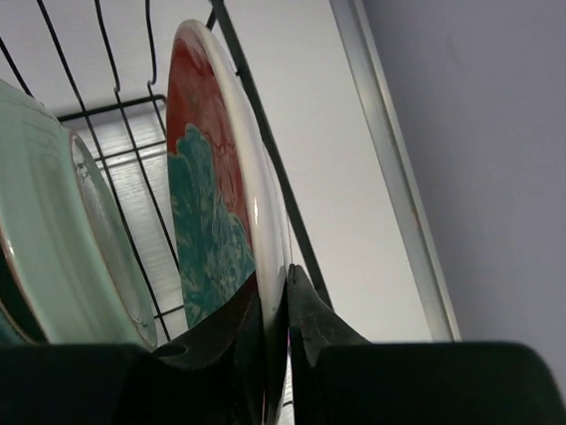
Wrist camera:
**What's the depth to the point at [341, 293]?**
39 cm

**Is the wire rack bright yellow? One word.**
Black

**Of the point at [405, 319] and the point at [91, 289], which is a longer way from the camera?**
the point at [405, 319]

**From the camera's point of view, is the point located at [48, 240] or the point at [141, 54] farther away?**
the point at [141, 54]

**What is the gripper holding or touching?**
It appears to be gripping the edge of a plate with a pale rim.

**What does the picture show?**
A dark gripper reaches to a red and teal plate with a pale rim, standing beside pale green dishes in a dark wire rack.

